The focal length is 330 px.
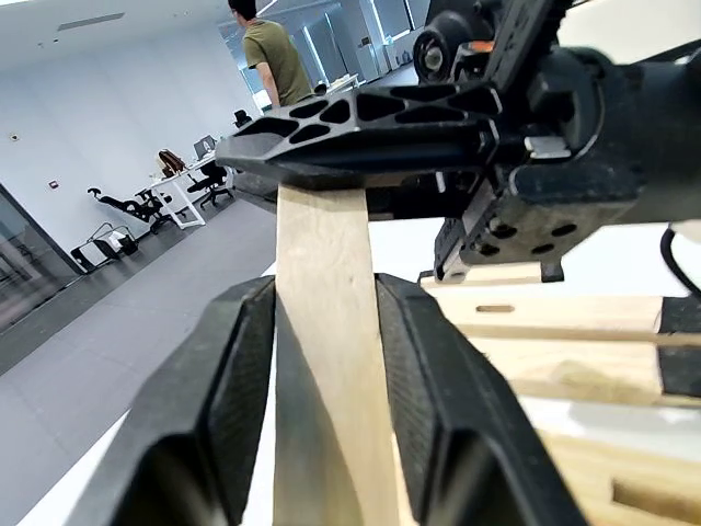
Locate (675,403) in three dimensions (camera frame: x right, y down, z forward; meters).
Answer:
(0.194, 0.076, 0.194)

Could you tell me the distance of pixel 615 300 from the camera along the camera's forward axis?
25.4cm

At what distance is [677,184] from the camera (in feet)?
0.329

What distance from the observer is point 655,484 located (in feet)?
0.516

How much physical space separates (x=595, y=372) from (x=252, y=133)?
10.03 inches

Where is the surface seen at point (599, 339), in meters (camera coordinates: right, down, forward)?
(0.183, 0.046, 0.241)

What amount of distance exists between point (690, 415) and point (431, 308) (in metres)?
0.225

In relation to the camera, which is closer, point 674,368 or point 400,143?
point 400,143

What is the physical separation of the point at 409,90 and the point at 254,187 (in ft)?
0.207

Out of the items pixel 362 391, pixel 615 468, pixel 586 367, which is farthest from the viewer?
pixel 586 367

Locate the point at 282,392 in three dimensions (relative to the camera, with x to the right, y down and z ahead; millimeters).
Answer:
(-17, 31, 87)

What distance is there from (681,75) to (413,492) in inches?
5.45

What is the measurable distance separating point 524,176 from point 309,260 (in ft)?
0.201

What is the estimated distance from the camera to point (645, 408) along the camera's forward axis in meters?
0.203

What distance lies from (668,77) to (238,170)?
0.138 meters

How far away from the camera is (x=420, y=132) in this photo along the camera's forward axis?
99 mm

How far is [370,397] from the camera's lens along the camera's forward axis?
8.6 cm

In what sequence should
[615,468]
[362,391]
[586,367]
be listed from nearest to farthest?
[362,391]
[615,468]
[586,367]

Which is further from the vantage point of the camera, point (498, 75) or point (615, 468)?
point (615, 468)

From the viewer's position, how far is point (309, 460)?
0.081m

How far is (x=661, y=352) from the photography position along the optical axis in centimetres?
21.4

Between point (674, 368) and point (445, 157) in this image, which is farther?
point (674, 368)

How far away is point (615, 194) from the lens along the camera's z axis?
0.268 feet
